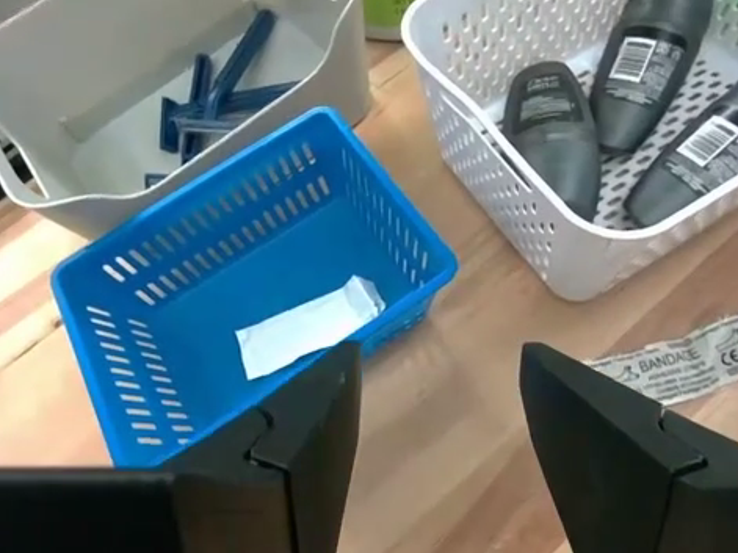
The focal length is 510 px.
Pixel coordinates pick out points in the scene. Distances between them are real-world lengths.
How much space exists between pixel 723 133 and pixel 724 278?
68 millimetres

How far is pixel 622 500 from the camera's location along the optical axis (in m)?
0.06

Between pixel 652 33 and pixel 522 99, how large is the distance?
7.2 centimetres

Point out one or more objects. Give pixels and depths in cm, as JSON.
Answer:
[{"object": "bandage packet", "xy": [694, 354], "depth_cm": 21.9}, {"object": "blue tray", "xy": [224, 331], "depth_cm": 27.0}]

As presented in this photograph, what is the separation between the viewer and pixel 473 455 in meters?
0.22

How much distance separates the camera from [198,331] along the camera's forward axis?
0.896ft

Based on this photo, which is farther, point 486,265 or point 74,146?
point 74,146

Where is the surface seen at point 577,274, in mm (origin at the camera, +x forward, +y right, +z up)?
(209, 88, 1)

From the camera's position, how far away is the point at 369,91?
307 mm

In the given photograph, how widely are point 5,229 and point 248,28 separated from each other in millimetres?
203

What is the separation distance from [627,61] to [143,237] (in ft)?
0.84

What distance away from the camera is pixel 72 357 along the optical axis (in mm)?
284

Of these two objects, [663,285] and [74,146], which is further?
[74,146]

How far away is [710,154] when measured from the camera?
223mm

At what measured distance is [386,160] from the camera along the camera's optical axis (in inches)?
11.80

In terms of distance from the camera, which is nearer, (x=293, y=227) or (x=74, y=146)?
(x=293, y=227)

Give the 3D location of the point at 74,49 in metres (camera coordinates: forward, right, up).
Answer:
(0.309, -0.175, 0.135)

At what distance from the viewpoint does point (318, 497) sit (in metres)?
0.07
